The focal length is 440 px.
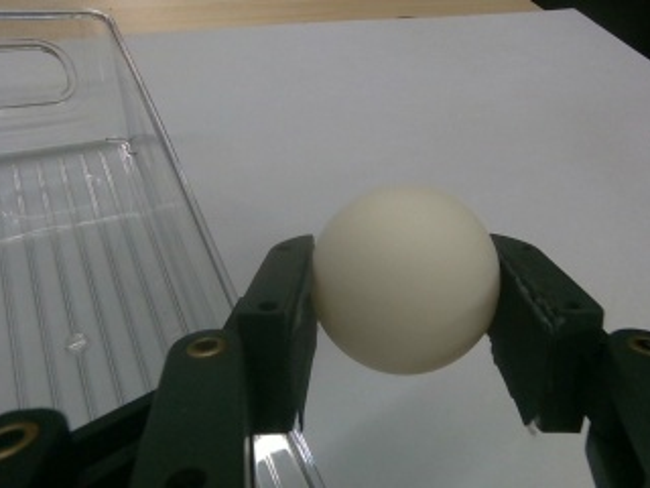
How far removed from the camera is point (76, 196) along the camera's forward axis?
0.234 m

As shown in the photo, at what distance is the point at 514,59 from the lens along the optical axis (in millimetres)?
428

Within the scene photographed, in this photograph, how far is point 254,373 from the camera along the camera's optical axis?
76 millimetres

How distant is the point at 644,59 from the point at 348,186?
46.6cm

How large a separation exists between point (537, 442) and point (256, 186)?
0.195 m

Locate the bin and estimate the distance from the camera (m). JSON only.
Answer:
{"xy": [39, 242], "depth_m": 0.214}

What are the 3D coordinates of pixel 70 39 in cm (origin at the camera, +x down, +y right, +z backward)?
(-9.6, -12.0, -21.6)

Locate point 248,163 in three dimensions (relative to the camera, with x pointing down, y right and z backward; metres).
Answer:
(-0.049, -0.045, -0.271)

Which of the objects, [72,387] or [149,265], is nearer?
[72,387]

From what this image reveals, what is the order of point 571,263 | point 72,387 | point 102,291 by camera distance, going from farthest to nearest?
point 571,263 > point 102,291 > point 72,387

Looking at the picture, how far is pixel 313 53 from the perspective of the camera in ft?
1.194

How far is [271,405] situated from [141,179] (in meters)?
0.204

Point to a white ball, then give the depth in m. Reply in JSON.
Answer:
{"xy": [405, 279], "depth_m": 0.068}

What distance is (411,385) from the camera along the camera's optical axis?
198 mm

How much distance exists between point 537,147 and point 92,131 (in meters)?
0.309

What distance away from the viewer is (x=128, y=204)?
0.774ft

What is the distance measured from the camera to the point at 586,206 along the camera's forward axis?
11.89 inches

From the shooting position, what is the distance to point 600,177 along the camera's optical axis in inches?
12.89
